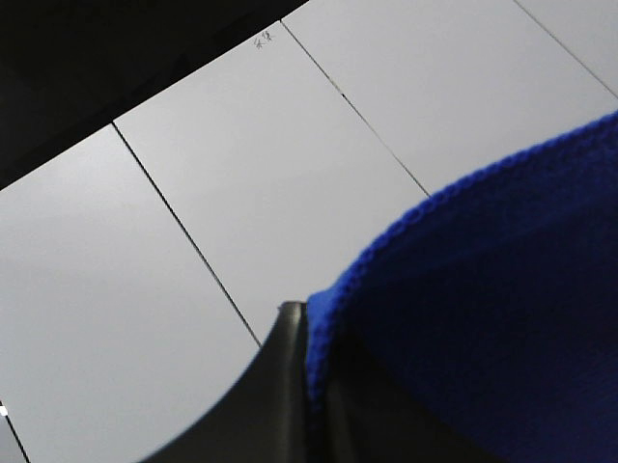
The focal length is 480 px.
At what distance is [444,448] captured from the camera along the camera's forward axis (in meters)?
0.061

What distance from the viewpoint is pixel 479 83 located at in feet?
2.663

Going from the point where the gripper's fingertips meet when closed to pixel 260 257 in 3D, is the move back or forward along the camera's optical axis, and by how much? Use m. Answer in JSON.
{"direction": "forward", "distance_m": 0.606}

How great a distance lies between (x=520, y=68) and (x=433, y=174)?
25.2 centimetres

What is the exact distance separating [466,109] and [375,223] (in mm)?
254

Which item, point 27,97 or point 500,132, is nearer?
point 500,132

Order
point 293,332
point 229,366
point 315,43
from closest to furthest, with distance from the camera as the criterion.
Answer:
point 293,332 → point 229,366 → point 315,43

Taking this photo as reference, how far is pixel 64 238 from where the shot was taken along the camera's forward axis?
2.457ft

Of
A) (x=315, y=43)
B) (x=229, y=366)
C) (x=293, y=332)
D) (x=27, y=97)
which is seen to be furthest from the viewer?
(x=27, y=97)

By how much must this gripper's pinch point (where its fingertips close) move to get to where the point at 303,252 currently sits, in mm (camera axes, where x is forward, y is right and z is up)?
(606, -5, -32)

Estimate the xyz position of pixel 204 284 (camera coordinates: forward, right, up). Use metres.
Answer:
(0.716, -0.155, -0.110)

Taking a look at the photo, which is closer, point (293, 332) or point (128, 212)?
point (293, 332)

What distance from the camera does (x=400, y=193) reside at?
0.753m

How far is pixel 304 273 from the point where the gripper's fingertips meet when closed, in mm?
600

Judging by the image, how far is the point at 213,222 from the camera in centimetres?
74.6

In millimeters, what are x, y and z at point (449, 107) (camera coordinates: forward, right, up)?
(799, 237, 172)

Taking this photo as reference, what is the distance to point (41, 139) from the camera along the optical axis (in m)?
1.870

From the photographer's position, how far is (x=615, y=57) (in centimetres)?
81.9

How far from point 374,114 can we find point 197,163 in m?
0.304

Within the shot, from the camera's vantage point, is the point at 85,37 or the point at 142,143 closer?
the point at 142,143

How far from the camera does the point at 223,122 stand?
80.3 centimetres

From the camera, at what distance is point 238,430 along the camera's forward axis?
66mm

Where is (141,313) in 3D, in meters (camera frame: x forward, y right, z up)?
(0.705, -0.244, -0.151)

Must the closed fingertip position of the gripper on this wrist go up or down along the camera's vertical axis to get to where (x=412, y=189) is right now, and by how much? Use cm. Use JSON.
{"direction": "up", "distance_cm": 6.5}

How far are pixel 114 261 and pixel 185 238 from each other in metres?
0.112

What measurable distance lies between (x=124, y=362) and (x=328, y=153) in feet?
1.437

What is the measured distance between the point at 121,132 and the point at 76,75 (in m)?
1.376
